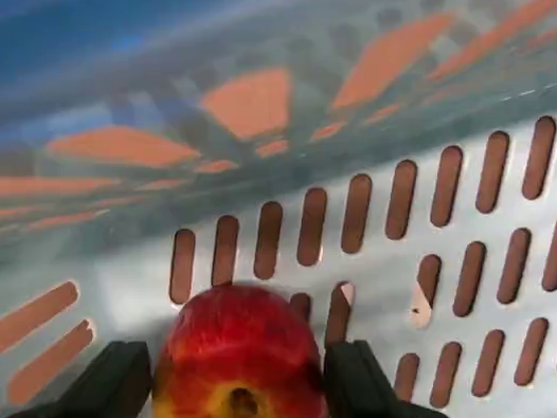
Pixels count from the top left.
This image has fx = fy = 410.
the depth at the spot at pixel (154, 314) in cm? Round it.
20 cm
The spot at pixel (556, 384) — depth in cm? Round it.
21 cm
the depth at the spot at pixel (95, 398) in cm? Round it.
10 cm
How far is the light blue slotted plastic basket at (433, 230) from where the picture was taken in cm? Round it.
20 cm
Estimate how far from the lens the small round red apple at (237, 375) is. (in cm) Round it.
13 cm
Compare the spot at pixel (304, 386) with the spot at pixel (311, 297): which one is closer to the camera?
the spot at pixel (304, 386)
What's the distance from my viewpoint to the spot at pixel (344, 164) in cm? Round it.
19 cm
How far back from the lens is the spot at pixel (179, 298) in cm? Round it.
20 cm
